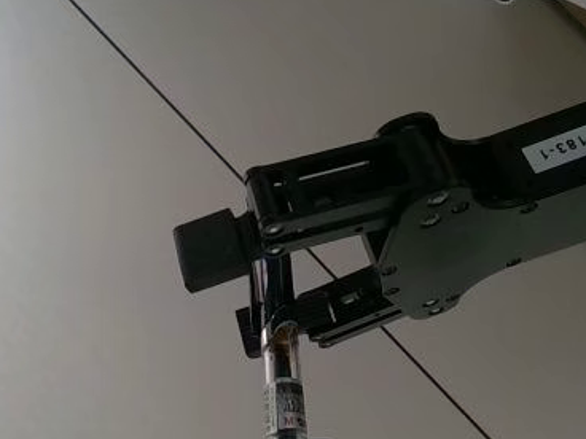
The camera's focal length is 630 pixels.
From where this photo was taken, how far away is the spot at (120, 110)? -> Approximately 665 millimetres.
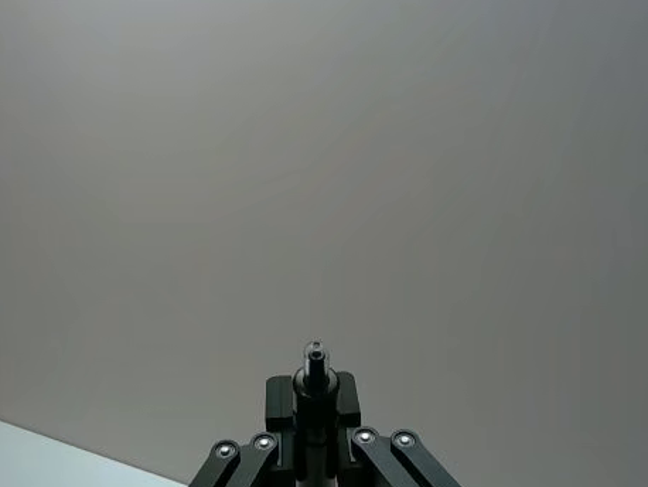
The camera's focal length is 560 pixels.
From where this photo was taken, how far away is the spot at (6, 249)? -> Approximately 746 millimetres.
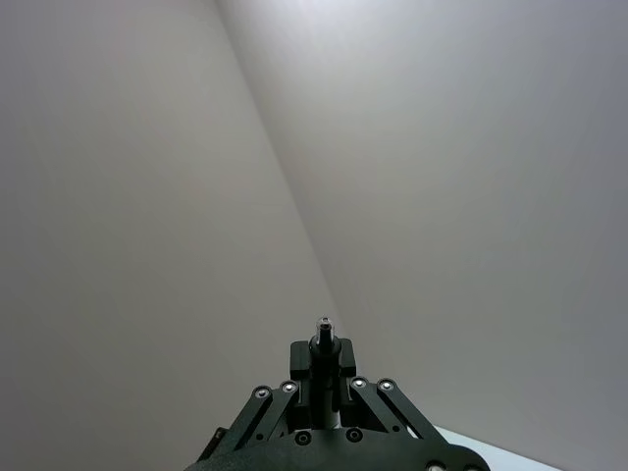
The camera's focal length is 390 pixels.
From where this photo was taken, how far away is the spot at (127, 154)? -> Approximately 722 millimetres.
